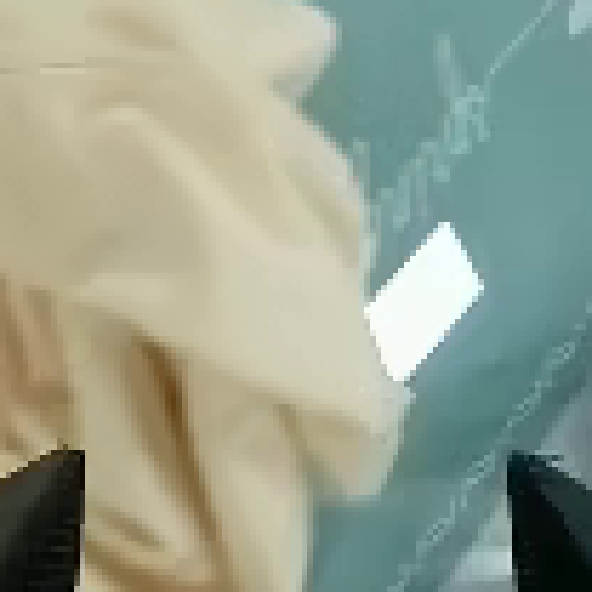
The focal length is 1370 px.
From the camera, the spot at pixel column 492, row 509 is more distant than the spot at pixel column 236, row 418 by 9.0 cm.
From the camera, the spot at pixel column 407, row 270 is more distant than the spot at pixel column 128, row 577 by 8.7 cm.
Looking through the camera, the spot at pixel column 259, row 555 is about 44.3 cm away.
